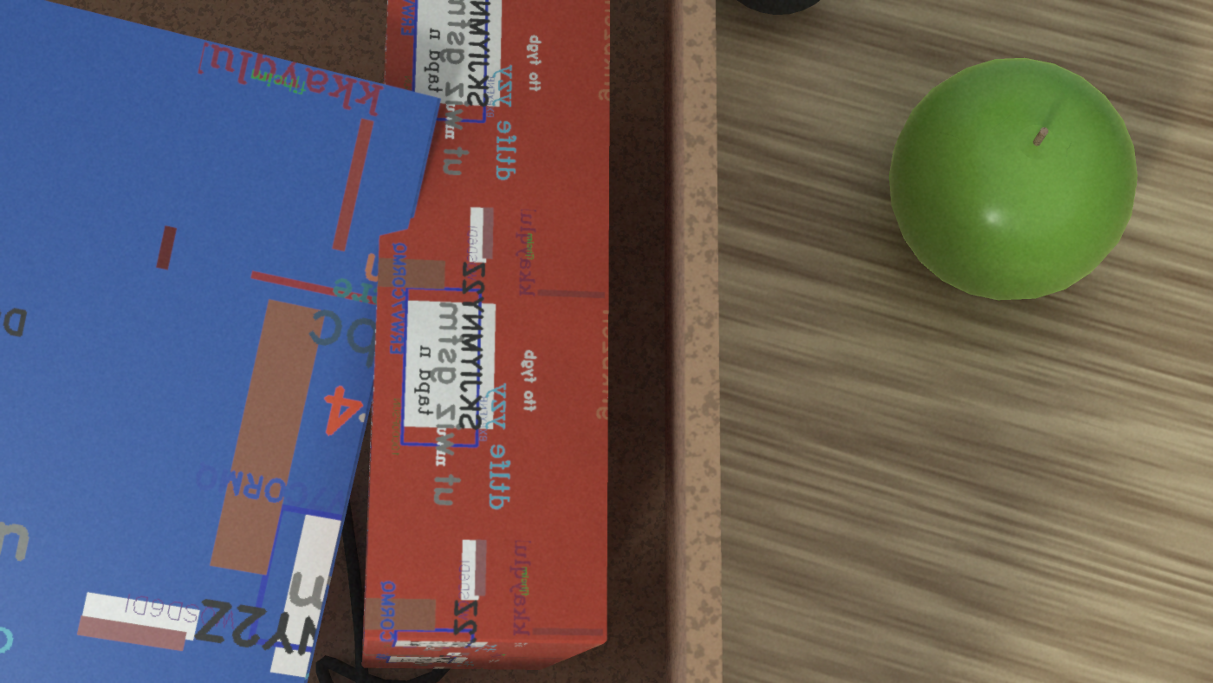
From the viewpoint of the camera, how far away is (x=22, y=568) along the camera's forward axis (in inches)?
17.38

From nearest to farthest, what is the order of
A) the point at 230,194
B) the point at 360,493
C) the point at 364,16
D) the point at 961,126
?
the point at 230,194 → the point at 961,126 → the point at 360,493 → the point at 364,16

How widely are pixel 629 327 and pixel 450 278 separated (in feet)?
0.553

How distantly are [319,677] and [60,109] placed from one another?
233 mm

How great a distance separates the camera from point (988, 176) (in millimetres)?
550

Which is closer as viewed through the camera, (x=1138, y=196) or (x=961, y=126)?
(x=961, y=126)

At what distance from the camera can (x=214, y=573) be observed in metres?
0.453

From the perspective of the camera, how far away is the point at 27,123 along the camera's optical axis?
0.426 meters

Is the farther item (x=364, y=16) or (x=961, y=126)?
(x=364, y=16)

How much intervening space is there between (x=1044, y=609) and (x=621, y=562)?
145 mm

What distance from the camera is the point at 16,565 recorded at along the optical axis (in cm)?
44.1

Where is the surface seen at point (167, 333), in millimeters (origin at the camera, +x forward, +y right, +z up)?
(441, -112, 2)

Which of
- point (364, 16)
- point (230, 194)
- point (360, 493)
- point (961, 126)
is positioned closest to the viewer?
point (230, 194)

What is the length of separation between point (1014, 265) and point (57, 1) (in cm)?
36.1

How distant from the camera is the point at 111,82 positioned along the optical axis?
0.429 metres

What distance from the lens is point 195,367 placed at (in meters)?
0.444

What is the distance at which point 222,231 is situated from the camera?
441 millimetres

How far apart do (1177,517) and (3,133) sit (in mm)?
402

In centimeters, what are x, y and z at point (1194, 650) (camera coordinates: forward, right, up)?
(58.6, 20.0, -10.5)

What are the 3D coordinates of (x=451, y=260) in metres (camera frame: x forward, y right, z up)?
(0.451, -0.040, 0.021)

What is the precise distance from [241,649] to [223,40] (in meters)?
0.268

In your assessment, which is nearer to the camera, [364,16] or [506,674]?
[506,674]

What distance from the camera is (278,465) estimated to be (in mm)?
453
